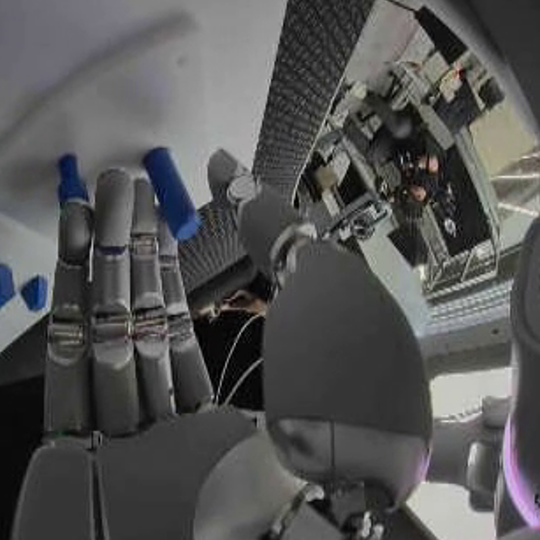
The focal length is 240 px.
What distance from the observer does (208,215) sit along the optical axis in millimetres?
257

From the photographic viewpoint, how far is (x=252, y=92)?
13.3 centimetres

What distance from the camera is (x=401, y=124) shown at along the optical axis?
6.967 ft

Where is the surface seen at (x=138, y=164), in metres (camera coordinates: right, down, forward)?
(-0.073, -0.049, 0.113)

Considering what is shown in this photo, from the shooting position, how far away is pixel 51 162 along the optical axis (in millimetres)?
69

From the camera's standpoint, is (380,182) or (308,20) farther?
(380,182)

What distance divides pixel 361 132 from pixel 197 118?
9.366 ft

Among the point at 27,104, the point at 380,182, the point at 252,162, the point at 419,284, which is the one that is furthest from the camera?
the point at 419,284

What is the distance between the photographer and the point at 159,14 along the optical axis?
6.0 cm

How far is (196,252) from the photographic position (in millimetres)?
344

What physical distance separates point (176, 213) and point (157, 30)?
66 millimetres

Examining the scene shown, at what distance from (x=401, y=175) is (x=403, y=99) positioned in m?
0.725

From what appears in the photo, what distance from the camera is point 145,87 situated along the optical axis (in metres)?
0.080

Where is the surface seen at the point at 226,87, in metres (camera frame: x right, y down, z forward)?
(-0.021, -0.083, 0.115)

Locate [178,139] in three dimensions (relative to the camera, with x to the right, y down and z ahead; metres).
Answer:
(-0.053, -0.063, 0.125)

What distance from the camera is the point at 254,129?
0.172 m

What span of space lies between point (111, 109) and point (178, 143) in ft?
0.172

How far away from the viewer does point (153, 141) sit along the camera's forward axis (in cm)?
11.0

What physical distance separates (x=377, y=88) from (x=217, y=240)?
272.6 centimetres

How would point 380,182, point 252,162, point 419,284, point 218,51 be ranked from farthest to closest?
1. point 419,284
2. point 380,182
3. point 252,162
4. point 218,51

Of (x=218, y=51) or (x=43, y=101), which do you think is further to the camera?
(x=218, y=51)

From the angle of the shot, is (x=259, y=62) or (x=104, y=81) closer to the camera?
(x=104, y=81)

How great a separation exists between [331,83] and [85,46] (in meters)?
0.197
